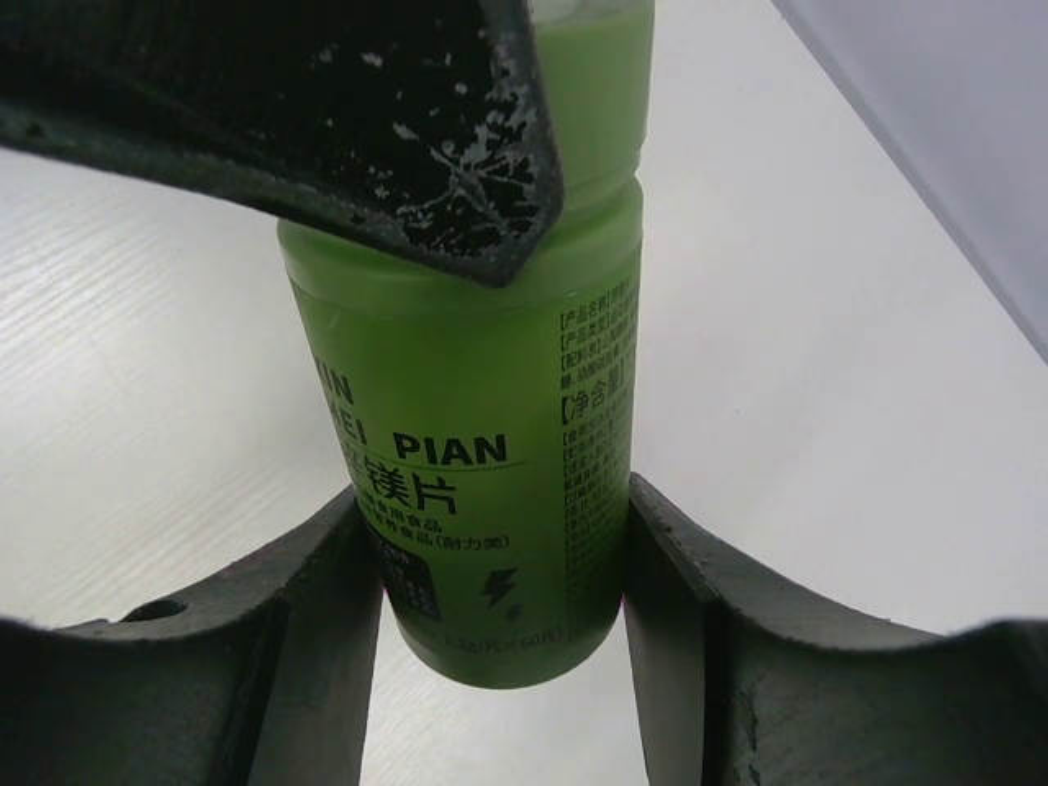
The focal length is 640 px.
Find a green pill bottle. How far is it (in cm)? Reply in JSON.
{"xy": [482, 402], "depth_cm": 8.2}
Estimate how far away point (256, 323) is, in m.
0.332
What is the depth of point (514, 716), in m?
0.340
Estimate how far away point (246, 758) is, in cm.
6.9
